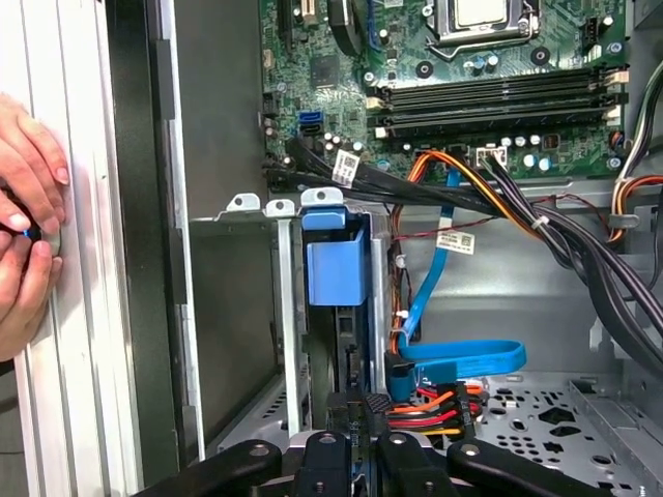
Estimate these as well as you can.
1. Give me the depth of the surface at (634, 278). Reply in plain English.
The surface at (634, 278) is at a depth of 7.9 inches.
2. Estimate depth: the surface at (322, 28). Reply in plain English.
The estimated depth of the surface at (322, 28) from the camera is 11.9 inches.
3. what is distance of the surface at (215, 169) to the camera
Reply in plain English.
The estimated depth of the surface at (215, 169) from the camera is 9.0 inches.
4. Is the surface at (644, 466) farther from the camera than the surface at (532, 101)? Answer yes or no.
No.
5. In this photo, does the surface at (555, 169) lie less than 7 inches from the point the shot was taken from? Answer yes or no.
No.
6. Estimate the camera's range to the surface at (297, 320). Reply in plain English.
The scene depth at the surface at (297, 320) is 7.1 inches.
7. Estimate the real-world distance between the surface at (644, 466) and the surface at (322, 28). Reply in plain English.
The surface at (644, 466) and the surface at (322, 28) sit about 12.9 inches from each other.
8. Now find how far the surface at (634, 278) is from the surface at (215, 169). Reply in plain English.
Between the surface at (215, 169) and the surface at (634, 278), the distance is 8.8 inches.
